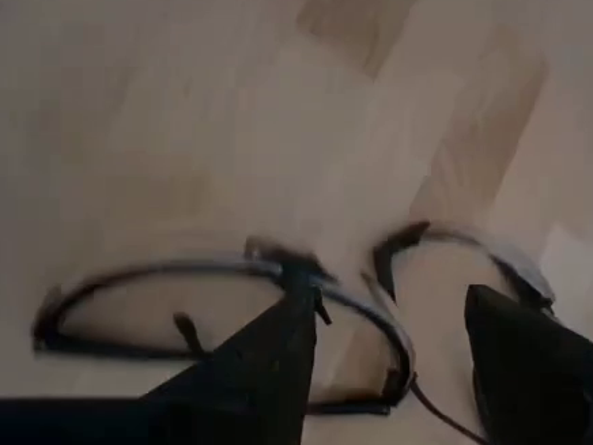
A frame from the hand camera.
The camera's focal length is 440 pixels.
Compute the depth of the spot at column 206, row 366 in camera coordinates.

66 mm.

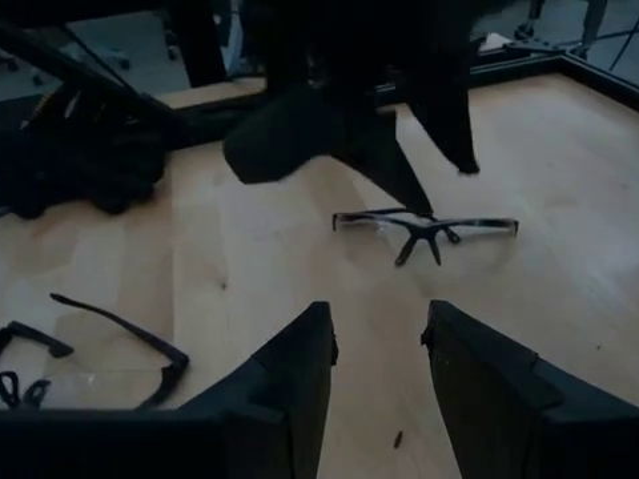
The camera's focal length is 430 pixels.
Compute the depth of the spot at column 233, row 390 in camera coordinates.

63 mm.

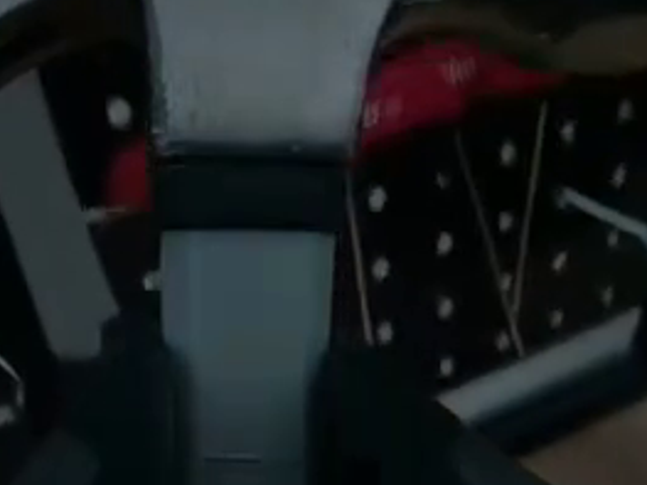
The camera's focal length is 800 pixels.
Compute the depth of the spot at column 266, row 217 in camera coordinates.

90 mm.

